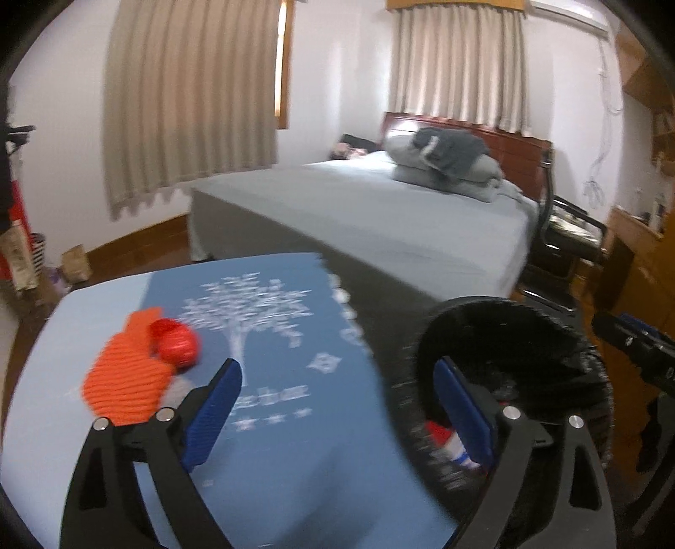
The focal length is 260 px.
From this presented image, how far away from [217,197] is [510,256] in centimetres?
133.1

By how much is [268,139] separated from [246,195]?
1335 mm

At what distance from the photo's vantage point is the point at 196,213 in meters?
1.422

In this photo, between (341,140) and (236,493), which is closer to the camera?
(236,493)

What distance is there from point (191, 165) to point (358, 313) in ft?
6.064

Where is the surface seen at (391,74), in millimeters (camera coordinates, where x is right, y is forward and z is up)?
(576, 2006, 2279)

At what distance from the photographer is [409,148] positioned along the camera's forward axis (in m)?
1.393

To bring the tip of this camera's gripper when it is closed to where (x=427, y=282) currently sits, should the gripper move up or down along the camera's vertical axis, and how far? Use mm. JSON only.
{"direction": "up", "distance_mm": 48}

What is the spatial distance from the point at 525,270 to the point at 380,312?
1559 millimetres

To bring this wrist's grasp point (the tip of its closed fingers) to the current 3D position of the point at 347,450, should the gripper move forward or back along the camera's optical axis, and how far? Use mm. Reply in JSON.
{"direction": "forward", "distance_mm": 62}

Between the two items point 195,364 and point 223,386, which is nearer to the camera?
point 223,386

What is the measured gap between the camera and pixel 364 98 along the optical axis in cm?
244.8

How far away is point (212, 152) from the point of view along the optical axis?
1.699 m

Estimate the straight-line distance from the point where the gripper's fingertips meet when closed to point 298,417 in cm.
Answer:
13.0

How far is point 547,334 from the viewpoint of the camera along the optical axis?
31.0 cm

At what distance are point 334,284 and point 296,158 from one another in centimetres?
245.2

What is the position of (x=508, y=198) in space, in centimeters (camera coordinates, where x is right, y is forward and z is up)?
(122.3, 147.4, 64.4)

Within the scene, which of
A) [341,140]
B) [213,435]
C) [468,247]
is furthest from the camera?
[341,140]

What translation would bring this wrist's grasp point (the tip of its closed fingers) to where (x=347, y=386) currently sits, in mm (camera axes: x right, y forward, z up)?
(11, 123, -66)

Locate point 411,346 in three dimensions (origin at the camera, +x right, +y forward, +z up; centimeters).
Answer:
(8.2, 27.4, -6.5)

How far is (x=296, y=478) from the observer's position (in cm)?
16.8

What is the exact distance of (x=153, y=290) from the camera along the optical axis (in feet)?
1.195

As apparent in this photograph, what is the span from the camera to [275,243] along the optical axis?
88.5cm

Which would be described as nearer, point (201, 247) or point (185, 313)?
point (185, 313)

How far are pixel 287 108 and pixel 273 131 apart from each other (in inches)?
14.02

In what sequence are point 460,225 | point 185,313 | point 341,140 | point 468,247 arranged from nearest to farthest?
point 185,313 < point 468,247 < point 460,225 < point 341,140

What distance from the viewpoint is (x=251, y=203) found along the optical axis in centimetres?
100.3
